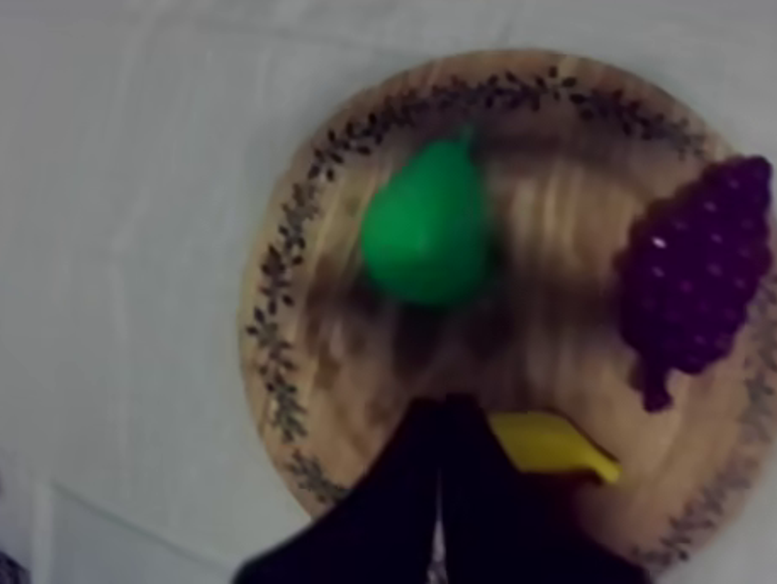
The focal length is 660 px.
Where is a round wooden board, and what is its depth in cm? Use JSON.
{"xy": [594, 146], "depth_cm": 34.4}
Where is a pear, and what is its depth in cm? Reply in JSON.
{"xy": [424, 233], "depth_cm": 31.4}
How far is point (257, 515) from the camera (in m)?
0.37
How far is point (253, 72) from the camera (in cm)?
37.5
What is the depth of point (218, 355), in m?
0.38
